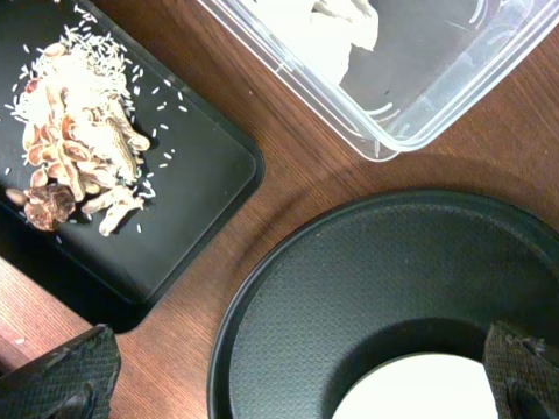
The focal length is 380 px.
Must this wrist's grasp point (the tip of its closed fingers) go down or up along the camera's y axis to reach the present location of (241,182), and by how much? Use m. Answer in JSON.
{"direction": "up", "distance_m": 0.057}

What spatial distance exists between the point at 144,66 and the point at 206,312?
210 millimetres

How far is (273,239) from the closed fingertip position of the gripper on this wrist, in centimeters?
23.1

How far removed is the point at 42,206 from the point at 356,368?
30.0 centimetres

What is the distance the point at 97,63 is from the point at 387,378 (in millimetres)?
358

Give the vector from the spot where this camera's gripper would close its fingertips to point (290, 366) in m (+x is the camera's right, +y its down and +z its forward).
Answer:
(0.005, 0.106, 0.243)

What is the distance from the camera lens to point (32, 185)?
321mm

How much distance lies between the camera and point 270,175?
0.318 metres

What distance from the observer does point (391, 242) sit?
12.59 inches

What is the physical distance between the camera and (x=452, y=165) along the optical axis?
0.313 metres

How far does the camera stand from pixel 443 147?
12.27 inches

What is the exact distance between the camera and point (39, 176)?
12.57 inches

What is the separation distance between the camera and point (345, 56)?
0.291 meters

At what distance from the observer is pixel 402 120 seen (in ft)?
0.999

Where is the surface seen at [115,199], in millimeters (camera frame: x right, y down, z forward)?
(-134, -8, 321)

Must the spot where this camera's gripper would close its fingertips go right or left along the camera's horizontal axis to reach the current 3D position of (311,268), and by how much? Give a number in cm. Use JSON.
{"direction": "right", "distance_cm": 2.2}

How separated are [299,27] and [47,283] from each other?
0.276 metres

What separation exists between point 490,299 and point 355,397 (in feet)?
0.491

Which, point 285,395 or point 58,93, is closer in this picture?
point 58,93

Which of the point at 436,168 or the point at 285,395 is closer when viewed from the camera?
the point at 436,168

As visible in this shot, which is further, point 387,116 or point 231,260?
point 231,260

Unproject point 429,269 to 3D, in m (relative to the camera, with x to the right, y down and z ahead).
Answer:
(0.131, 0.052, 0.322)

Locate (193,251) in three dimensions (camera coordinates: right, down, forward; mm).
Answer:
(-71, 35, 321)

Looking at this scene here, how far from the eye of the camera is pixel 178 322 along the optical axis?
1.109 ft

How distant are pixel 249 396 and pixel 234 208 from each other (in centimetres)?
17.2
